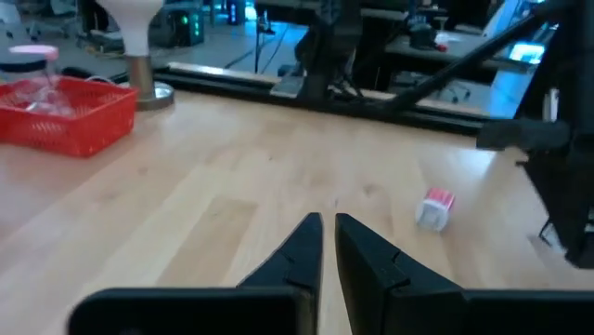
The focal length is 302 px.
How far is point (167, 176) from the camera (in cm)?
33.7
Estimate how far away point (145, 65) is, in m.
0.473
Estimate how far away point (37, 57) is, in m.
0.336
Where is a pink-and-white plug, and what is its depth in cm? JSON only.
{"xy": [435, 210], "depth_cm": 29.1}
